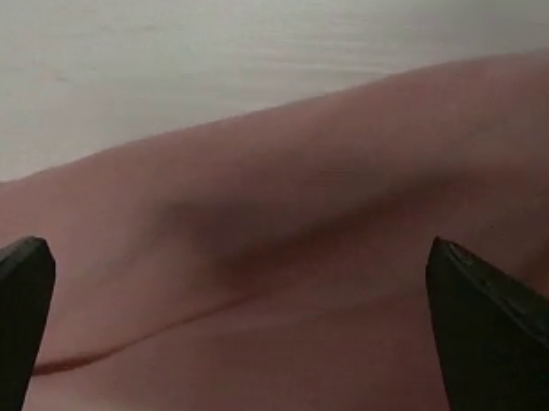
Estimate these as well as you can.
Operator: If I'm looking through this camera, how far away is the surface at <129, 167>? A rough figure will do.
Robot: Roughly 210 mm from the viewpoint.
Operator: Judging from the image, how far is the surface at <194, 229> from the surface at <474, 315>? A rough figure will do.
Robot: Roughly 109 mm.
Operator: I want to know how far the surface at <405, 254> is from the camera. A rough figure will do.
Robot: 196 mm from the camera.
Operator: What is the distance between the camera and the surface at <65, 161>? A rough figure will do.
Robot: I'd say 215 mm.
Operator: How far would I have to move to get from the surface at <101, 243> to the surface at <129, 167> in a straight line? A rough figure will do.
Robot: Around 29 mm, point to point.
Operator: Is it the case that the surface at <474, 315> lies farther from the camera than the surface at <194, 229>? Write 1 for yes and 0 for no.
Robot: 0
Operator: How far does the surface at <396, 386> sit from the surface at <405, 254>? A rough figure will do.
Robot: About 43 mm apart.
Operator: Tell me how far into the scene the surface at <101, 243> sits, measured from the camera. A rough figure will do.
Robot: I'd say 222 mm.
